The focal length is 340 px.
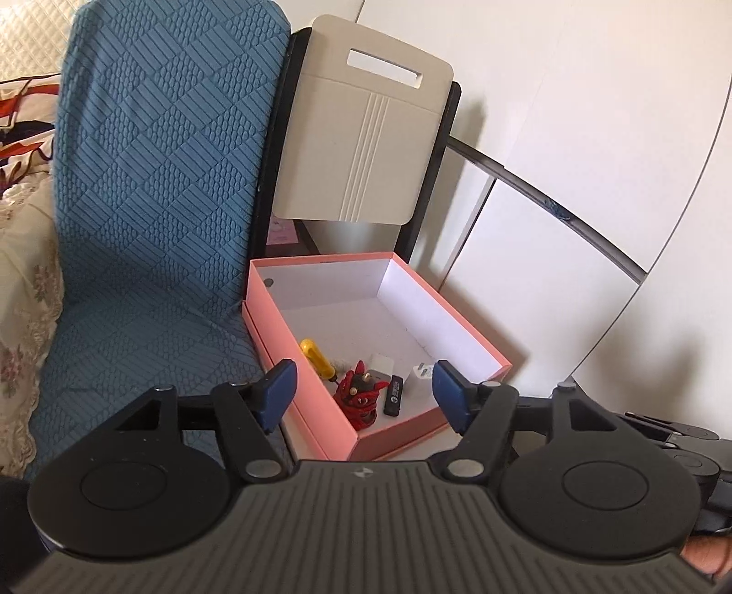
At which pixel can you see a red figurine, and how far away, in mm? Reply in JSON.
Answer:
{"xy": [361, 393], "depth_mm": 438}

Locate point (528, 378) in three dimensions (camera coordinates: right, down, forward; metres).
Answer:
(0.317, 0.177, 0.631)

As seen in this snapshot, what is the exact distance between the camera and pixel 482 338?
569 millimetres

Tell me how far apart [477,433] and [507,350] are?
26.08 inches

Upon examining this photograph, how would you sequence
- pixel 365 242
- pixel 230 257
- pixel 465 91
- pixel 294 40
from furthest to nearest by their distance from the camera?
pixel 365 242
pixel 465 91
pixel 230 257
pixel 294 40

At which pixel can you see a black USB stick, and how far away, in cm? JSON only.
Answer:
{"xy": [394, 394], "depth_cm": 54.2}

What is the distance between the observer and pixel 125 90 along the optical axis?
1.125 feet

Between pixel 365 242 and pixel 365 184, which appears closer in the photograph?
pixel 365 184

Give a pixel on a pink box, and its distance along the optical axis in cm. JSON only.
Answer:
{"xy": [480, 338], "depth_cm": 57.0}

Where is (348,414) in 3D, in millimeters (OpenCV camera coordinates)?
(-31, 165, 441)

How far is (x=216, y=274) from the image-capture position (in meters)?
0.561

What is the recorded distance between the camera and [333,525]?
0.046m

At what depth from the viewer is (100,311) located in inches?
17.99

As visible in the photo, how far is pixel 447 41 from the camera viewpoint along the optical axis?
0.759m

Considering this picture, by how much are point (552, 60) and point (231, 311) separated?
0.797 metres

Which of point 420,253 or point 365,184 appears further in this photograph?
point 420,253

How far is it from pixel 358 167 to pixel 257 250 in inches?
8.89

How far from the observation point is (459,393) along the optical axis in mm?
100

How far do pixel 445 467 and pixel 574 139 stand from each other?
655 millimetres

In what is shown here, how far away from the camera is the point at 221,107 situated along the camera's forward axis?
42.8cm

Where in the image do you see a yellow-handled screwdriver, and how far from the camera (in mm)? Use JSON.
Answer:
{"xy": [315, 354], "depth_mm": 419}

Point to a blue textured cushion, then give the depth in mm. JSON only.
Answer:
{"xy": [155, 192], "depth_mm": 445}
